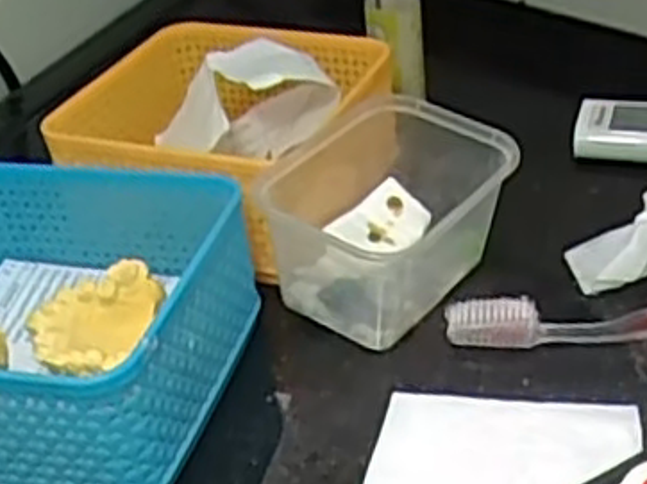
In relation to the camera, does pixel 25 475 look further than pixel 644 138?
No

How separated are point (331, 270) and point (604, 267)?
0.115 meters

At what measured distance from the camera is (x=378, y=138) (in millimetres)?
502

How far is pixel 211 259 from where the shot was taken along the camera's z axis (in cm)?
41.5

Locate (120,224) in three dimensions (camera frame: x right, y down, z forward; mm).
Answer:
(-86, -7, 470)

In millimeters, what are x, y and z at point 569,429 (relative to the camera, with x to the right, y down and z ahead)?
(90, 69, 390)

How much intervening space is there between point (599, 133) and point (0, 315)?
31.2 cm

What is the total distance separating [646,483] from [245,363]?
21.1cm

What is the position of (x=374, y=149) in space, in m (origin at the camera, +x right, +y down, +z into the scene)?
(0.024, -0.043, 0.505)

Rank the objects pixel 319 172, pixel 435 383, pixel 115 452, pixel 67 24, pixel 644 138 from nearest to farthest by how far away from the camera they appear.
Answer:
1. pixel 115 452
2. pixel 435 383
3. pixel 319 172
4. pixel 644 138
5. pixel 67 24

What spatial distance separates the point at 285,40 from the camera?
54.3 cm

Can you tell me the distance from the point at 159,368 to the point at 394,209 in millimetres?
154

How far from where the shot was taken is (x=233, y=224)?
0.428m

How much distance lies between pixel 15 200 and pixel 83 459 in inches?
5.85

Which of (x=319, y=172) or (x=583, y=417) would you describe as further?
(x=319, y=172)

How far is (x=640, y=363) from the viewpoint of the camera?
1.358 feet

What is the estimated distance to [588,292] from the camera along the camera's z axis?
1.496 feet

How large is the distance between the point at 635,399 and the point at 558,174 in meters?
0.189

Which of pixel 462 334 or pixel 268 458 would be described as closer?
pixel 268 458

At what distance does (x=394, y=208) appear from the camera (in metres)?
0.484

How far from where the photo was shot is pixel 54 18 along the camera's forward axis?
3.176ft

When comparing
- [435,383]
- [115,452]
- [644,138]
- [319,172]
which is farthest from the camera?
[644,138]

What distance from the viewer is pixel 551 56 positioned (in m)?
0.715
